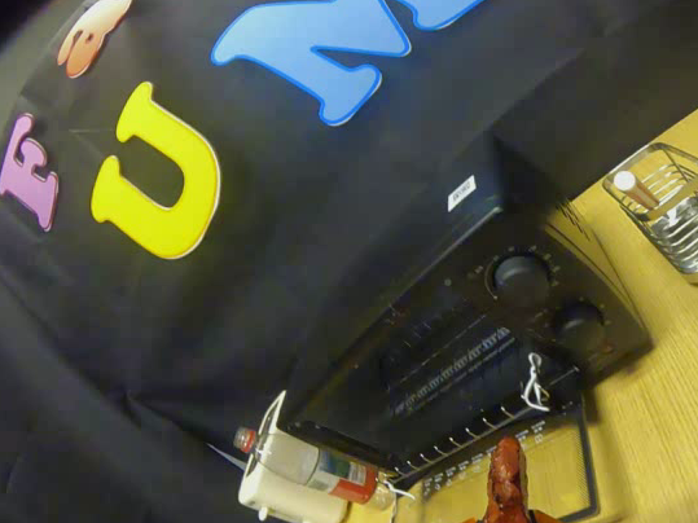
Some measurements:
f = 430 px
What depth does the camera see the point at (635, 110) at? (in inches)
17.8 in

From where this photo was taken, how far away is the point at (549, 394)? (in inches)
11.0 in

which one closer to camera, the point at (554, 140) or the point at (475, 209)?
the point at (475, 209)

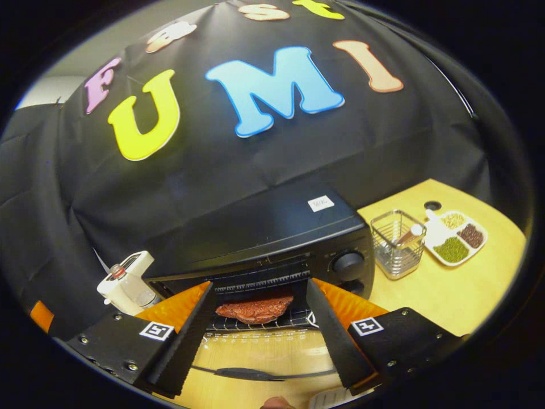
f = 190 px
What depth does the camera see the point at (152, 328) at? (in inches)
2.1 in

From where this photo was taken, how far away is the point at (180, 324)? (in inches)
2.8 in

which one closer to camera, the point at (258, 344) or the point at (143, 178)?
the point at (258, 344)

